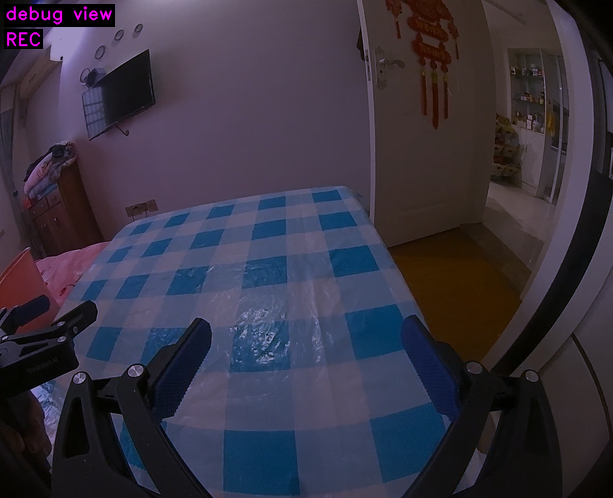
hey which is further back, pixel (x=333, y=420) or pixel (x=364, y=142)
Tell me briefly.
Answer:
That would be pixel (x=364, y=142).
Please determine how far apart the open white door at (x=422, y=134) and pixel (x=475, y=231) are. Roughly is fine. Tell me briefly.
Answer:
Straight line: 3 ft.
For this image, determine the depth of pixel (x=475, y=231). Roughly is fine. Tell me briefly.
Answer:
Somewhere near 5 ft.
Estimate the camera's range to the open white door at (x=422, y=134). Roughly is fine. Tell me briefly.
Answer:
Roughly 3 ft from the viewpoint.
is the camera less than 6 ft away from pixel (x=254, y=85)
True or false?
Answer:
true
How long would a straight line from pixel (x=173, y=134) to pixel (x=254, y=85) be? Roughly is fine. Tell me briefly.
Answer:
I get 2 ft.
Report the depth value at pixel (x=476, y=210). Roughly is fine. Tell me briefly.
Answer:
Estimated at 5 ft.
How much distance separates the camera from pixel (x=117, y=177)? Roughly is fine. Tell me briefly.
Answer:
The depth is 4 ft.
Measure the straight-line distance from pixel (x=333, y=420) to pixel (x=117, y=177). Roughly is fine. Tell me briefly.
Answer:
Roughly 7 ft.
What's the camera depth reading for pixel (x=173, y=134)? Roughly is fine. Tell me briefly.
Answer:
It's 4 ft away.
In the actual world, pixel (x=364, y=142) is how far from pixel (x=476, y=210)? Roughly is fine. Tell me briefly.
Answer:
Roughly 3 ft in a straight line.
